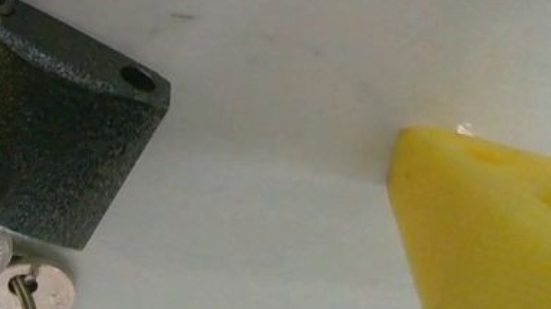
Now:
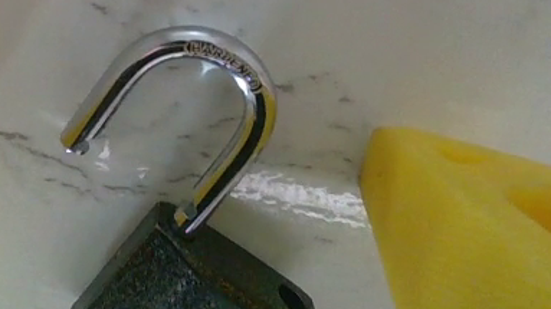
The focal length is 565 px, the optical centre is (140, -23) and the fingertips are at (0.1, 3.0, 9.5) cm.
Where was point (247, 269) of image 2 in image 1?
[77, 47]
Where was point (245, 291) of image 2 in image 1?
[70, 64]
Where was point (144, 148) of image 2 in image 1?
out of view
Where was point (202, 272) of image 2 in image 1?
[10, 42]
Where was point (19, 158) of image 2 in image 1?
out of view
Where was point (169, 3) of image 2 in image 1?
out of view
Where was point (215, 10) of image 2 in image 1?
out of view
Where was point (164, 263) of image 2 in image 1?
out of view
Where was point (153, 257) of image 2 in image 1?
out of view
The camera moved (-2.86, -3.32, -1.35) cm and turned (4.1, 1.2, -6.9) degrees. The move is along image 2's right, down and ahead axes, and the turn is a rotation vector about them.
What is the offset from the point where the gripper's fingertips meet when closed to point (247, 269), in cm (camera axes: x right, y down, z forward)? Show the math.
Same point in image 1: (77, 47)
Lens distortion: small
With the camera's turn undone = (77, 47) rotated by (-4.1, -1.2, 6.9) degrees = (54, 80)
Shift in x = 54 - 247 = -193 px
Pixels from centre = 54 - 140 = -86 px
Depth = (focal length * move right - pixels from centre * move ahead) / shift = (565 * (-2.86) - (-86) * (-1.35)) / (-193) = (-1615.9 - 116.1) / (-193) = -1732 / (-193) = 9.0 cm
Right of the camera = (x - centre x) * depth / focal length = (247 - 140) * 9.0 / 565 = 1.7 cm
Down from the camera = (y - centre y) * depth / focal length = (269 - (-23)) * 9.0 / 565 = 4.7 cm
From the fingertips = (right, down, depth) - fingertips = (1.7, 4.7, 9.0) - (0.1, 3.0, 9.5) = (1.6, 1.7, -0.5) cm
Between the fingers? maybe
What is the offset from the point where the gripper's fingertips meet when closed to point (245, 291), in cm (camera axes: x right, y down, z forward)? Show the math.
Same point in image 1: (70, 64)
Lens distortion: small
With the camera's turn undone = (70, 64) rotated by (-4.1, -1.2, 6.9) degrees = (44, 96)
Shift in x = 44 - 245 = -201 px
Pixels from centre = 44 - 140 = -96 px
Depth = (focal length * move right - pixels from centre * move ahead) / shift = (565 * (-2.86) - (-96) * (-1.35)) / (-201) = (-1615.9 - 129.6) / (-201) = -1745.5 / (-201) = 8.7 cm
Right of the camera = (x - centre x) * depth / focal length = (245 - 140) * 8.7 / 565 = 1.6 cm
Down from the camera = (y - centre y) * depth / focal length = (291 - (-23)) * 8.7 / 565 = 4.8 cm
From the fingertips = (right, down, depth) - fingertips = (1.6, 4.8, 8.7) - (0.1, 3.0, 9.5) = (1.5, 1.8, -0.8) cm
Between the fingers? maybe
